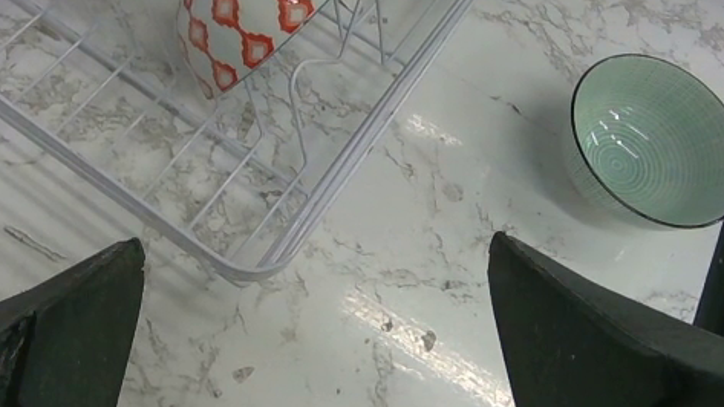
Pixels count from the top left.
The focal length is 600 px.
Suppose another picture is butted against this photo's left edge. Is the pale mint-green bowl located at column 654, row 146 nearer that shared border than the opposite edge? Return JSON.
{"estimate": "no"}
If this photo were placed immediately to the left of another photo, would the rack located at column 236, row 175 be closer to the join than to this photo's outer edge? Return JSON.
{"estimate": "no"}
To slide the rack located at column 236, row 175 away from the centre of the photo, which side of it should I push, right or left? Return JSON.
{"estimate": "right"}
